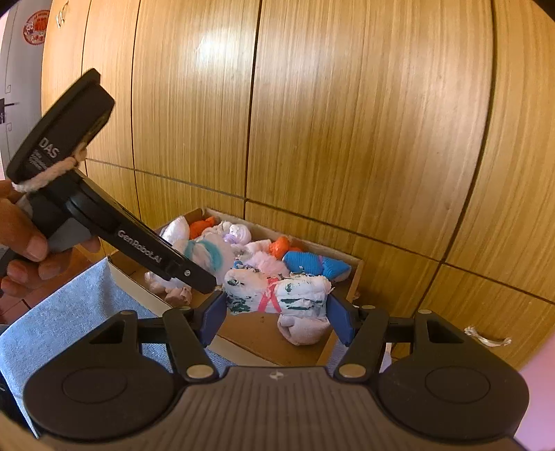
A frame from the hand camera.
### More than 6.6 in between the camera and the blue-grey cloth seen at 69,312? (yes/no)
yes

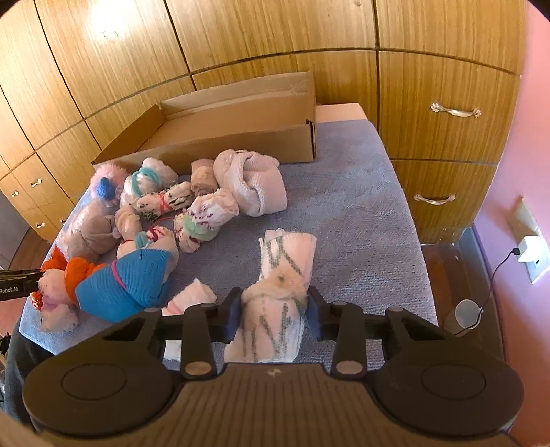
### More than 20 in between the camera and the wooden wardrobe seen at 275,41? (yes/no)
no

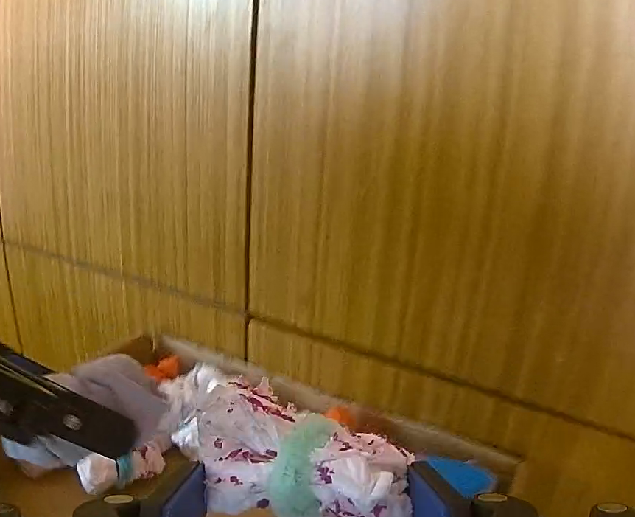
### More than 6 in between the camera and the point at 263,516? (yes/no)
yes

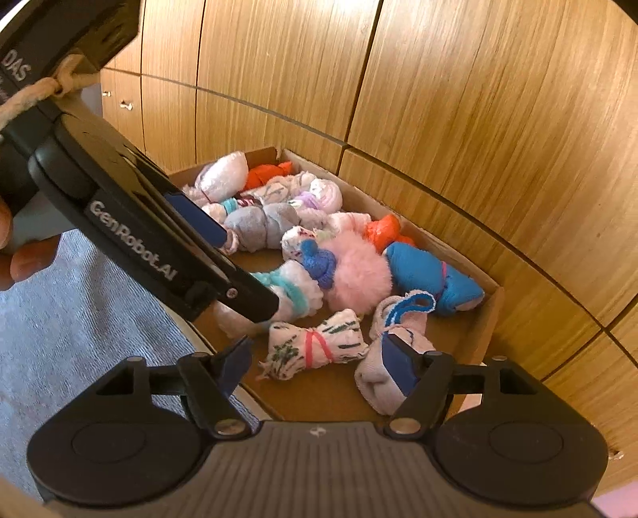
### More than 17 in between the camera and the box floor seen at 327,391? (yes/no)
no

